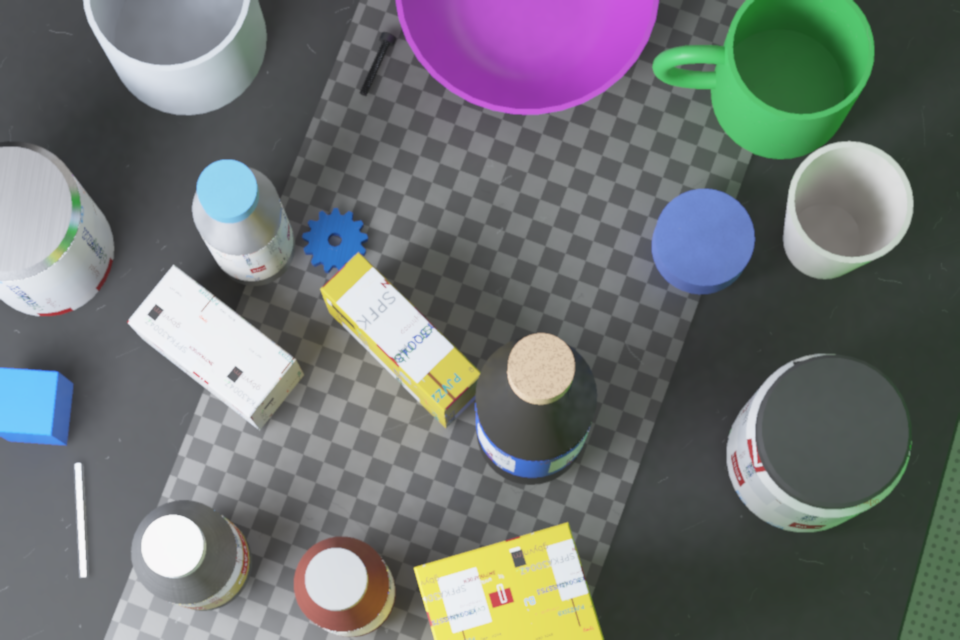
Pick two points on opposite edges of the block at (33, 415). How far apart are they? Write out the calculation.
Physical size: about 4.0 cm
Opposite edges: (31, 442), (37, 370)
Size in the image = sqrt((37 - 31)^2 + (442 - 370)^2) = 72 px
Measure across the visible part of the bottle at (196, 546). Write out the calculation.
Physical size: about 5.1 cm
Opposite edges: (169, 601), (214, 510)
Size in the image = sqrt((214 - 169)^2 + (601 - 510)^2) = 102 px
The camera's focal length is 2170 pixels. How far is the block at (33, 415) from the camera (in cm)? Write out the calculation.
Distance = focal length * physical size / size in the image = 2170 * 4.0 / 72 = 120.6 cm
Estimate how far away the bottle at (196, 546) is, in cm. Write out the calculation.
Distance = focal length * physical size / size in the image = 2170 * 5.1 / 102 = 108.5 cm
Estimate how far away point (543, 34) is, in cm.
124.2
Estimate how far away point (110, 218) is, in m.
1.230
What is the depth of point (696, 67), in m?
1.243
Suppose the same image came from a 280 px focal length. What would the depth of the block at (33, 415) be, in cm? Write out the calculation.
Distance = focal length * physical size / size in the image = 280 * 4.0 / 72 = 15.6 cm
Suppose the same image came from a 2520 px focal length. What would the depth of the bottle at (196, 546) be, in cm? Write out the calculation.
Distance = focal length * physical size / size in the image = 2520 * 5.1 / 102 = 126.0 cm
